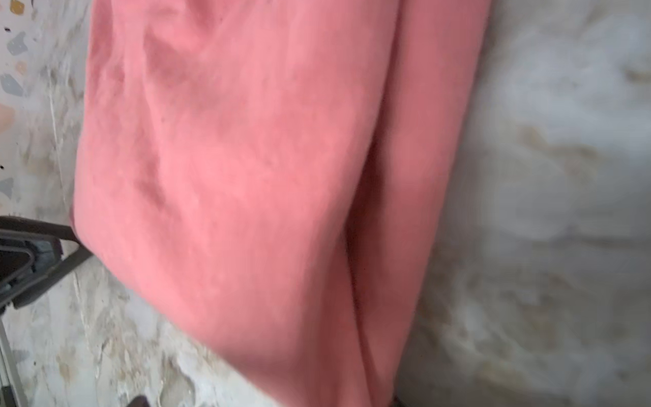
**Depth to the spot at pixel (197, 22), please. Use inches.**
That's 4.9 in.

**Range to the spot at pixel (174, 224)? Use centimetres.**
The camera is 10.2 cm from the spot at pixel (174, 224).

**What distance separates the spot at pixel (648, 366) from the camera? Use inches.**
The spot at pixel (648, 366) sits about 2.9 in away.

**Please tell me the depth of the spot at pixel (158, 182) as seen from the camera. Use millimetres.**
It's roughly 112 mm from the lens.

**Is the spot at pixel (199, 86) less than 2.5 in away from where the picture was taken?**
no

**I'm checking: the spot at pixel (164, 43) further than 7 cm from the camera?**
yes

